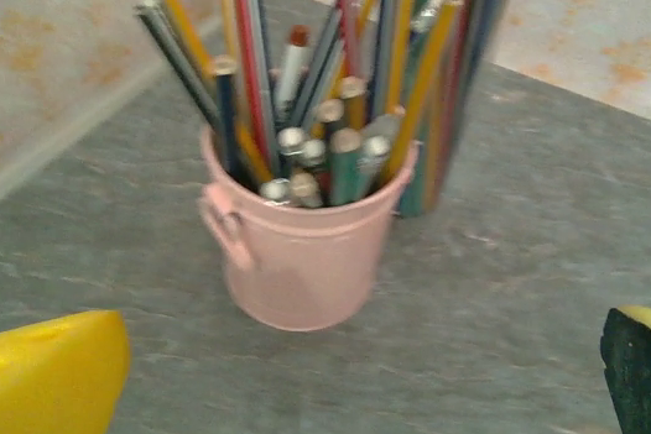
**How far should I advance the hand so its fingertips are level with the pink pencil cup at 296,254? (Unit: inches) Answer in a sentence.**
The fingertips would draw level with the pink pencil cup at 296,254 after a forward move of 4.2 in.

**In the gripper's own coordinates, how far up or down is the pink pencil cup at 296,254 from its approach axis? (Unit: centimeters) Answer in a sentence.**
For the arm to point straight at the pink pencil cup at 296,254, its up/down shift in the end effector's frame is 6.3 cm down.

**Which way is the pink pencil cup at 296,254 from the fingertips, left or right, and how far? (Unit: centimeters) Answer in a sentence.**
The left/right displacement of the pink pencil cup at 296,254 relative to the tool tip is 2.9 cm left.

